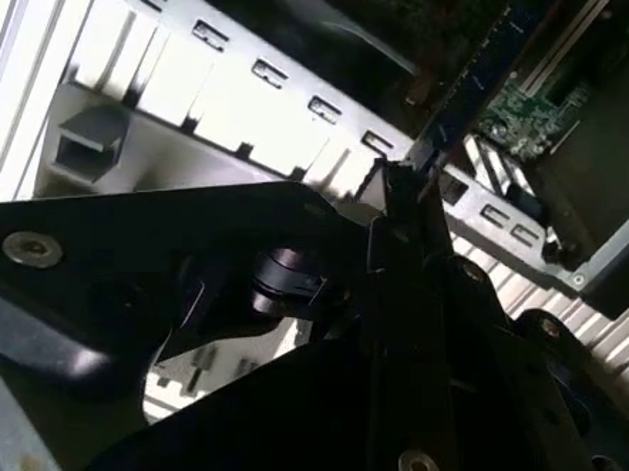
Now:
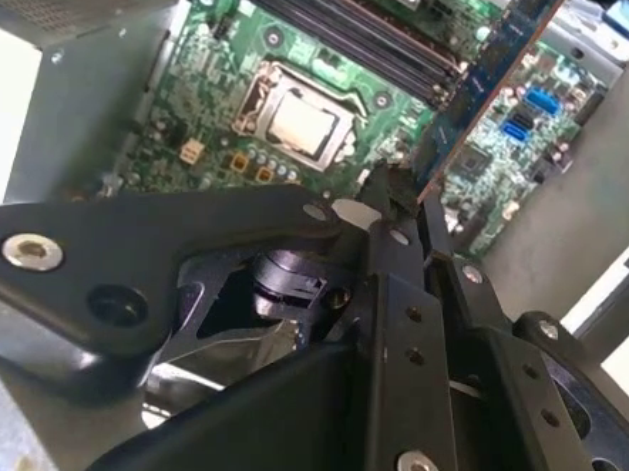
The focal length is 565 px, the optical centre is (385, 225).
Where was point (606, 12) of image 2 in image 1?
out of view
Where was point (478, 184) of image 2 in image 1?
out of view
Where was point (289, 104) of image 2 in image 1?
out of view
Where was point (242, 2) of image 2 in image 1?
out of view
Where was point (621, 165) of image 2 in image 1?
out of view
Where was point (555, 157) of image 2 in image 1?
out of view
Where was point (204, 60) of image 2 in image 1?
out of view
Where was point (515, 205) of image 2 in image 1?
out of view
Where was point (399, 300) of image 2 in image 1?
on the gripper
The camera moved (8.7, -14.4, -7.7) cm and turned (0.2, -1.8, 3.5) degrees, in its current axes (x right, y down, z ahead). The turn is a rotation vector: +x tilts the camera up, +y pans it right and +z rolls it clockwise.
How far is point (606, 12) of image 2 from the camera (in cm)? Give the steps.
Match in image 1: out of view, so can't triangulate
Estimated depth: about 19.5 cm
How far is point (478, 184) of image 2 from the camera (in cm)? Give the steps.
Match in image 1: out of view, so can't triangulate
Estimated depth: about 38.3 cm
